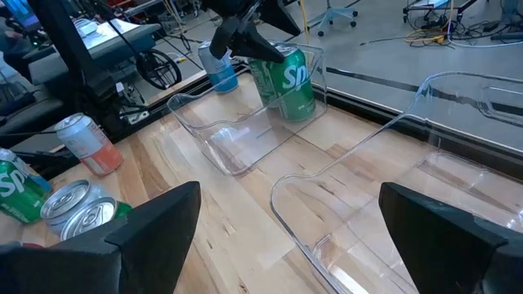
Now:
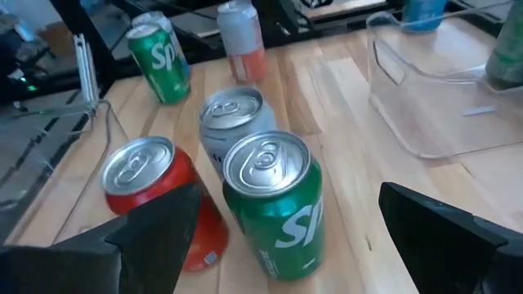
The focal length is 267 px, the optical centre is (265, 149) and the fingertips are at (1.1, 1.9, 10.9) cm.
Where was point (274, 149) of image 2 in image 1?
[96, 211]
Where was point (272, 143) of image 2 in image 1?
[94, 207]
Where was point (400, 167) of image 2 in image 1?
[224, 186]
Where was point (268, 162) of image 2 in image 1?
[91, 219]
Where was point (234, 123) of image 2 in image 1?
[69, 207]
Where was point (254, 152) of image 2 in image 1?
[82, 218]
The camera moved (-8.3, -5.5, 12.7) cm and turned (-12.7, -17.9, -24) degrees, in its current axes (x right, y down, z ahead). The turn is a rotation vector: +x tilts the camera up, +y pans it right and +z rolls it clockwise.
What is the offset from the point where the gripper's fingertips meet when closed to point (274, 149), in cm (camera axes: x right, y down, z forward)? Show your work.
Same point in image 1: (96, 211)
Lens distortion: small
With the camera's turn undone = (96, 211) rotated by (12.7, 17.9, 24) degrees = (197, 100)
Shift in x = 197 − 274 = -77 px
Pixels from centre = 197 − 265 = -68 px
Depth = (focal length × move right − pixels from centre × move ahead) / shift = (267 × (-8.3) − (-68) × 12.7) / (-77) = (-2216.1 − (-863.6)) / (-77) = -1352.5 / (-77) = 17.6 cm
Right of the camera = (x − centre x) × depth / focal length = (274 − 265) × 17.6 / 267 = 0.6 cm
Down from the camera = (y − centre y) × depth / focal length = (149 − 149) × 17.6 / 267 = 0.0 cm
From the fingertips = (right, down, depth) − fingertips = (0.6, 0.0, 17.6) − (1.1, 1.9, 10.9) = (-0.5, -1.9, 6.7) cm
If I closed now, would that point be between the fingertips? no
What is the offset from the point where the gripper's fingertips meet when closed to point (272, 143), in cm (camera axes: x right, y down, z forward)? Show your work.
Same point in image 1: (94, 207)
Lens distortion: small
With the camera's turn undone = (94, 207) rotated by (12.7, 17.9, 24) degrees = (197, 96)
Shift in x = 197 − 272 = -75 px
Pixels from centre = 197 − 265 = -68 px
Depth = (focal length × move right − pixels from centre × move ahead) / shift = (267 × (-8.3) − (-68) × 12.7) / (-75) = (-2216.1 − (-863.6)) / (-75) = -1352.5 / (-75) = 18.0 cm
Right of the camera = (x − centre x) × depth / focal length = (272 − 265) × 18.0 / 267 = 0.5 cm
Down from the camera = (y − centre y) × depth / focal length = (143 − 149) × 18.0 / 267 = -0.4 cm
From the fingertips = (right, down, depth) − fingertips = (0.5, -0.4, 18.0) − (1.1, 1.9, 10.9) = (-0.6, -2.3, 7.1) cm
If I closed now, would that point be between the fingertips? no
